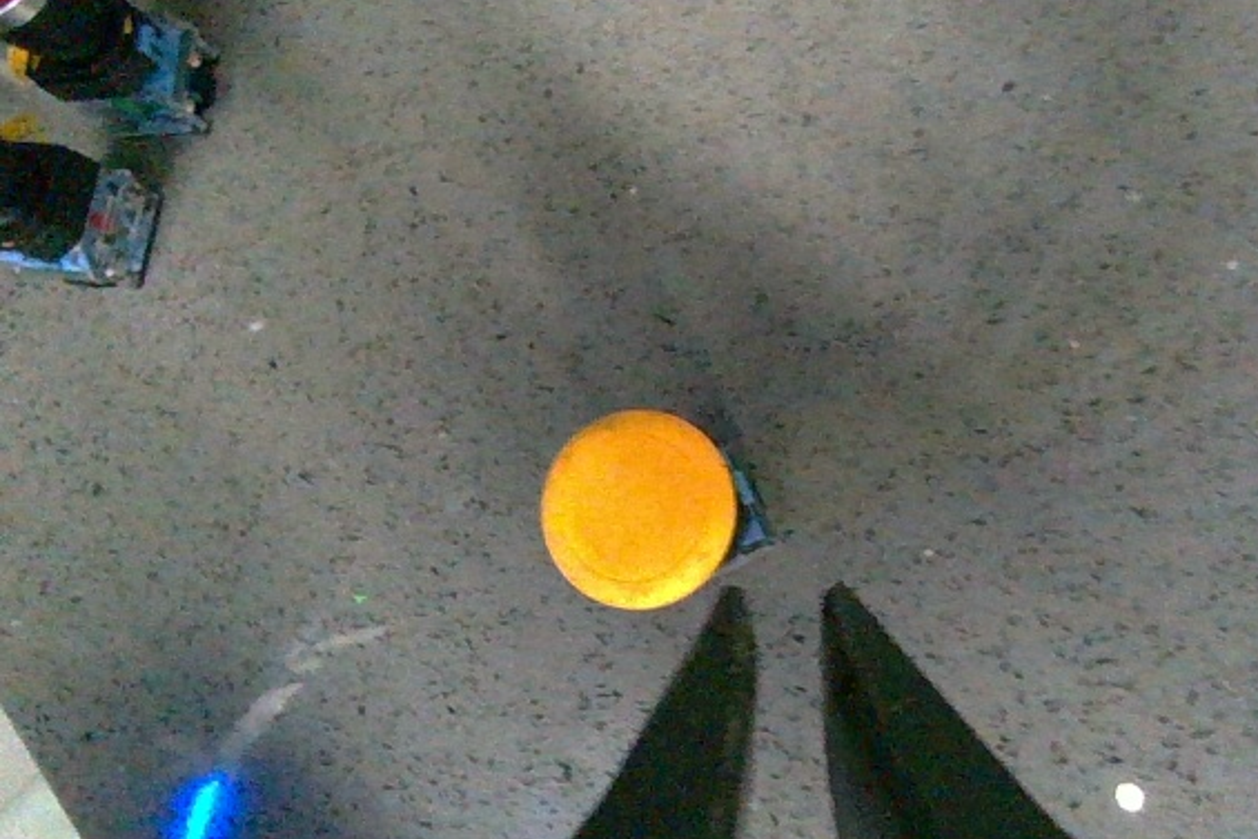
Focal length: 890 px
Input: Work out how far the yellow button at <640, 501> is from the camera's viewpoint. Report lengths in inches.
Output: Roughly 6.6 in.
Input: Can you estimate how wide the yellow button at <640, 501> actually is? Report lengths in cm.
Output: Roughly 3.7 cm.
